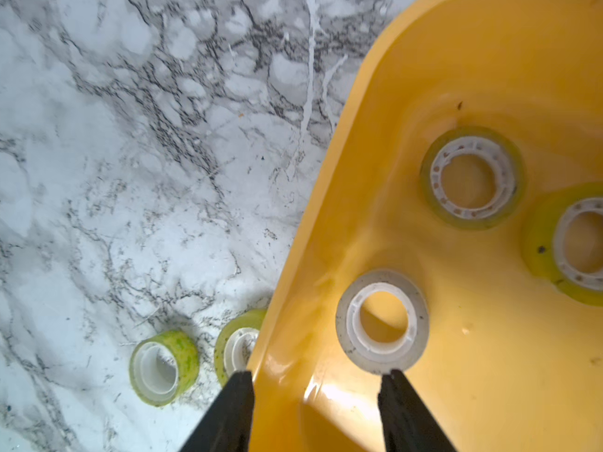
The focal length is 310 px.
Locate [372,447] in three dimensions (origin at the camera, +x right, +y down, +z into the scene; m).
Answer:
(0.039, 0.112, 0.171)

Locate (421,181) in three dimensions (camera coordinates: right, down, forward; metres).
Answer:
(0.058, -0.020, 0.147)

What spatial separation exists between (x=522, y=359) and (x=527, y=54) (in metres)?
0.129

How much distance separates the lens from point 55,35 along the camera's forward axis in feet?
0.865

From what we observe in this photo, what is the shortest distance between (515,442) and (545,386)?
1.17 inches

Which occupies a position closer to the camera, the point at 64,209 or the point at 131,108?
the point at 131,108

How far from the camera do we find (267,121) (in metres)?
0.199

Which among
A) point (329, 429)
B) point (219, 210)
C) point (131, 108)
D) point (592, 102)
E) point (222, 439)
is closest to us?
point (222, 439)

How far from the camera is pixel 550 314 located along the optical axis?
0.468ft

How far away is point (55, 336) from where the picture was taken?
256 millimetres

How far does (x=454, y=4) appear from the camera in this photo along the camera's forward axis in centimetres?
10.1

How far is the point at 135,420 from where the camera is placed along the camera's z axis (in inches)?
9.04

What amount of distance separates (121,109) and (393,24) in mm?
214

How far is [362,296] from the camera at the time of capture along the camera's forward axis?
0.519 ft

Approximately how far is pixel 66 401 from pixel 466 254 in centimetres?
30.1

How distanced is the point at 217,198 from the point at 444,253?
14.3 centimetres

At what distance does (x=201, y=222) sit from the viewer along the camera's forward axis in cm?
21.4

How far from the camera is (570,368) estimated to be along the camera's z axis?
5.51 inches

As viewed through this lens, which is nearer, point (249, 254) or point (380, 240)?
point (380, 240)

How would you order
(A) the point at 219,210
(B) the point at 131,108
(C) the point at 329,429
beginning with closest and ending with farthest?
1. (C) the point at 329,429
2. (A) the point at 219,210
3. (B) the point at 131,108

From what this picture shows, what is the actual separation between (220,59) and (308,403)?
211mm

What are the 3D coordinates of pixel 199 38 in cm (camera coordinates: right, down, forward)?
(-7.0, -12.1, 21.7)

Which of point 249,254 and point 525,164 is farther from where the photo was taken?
point 249,254
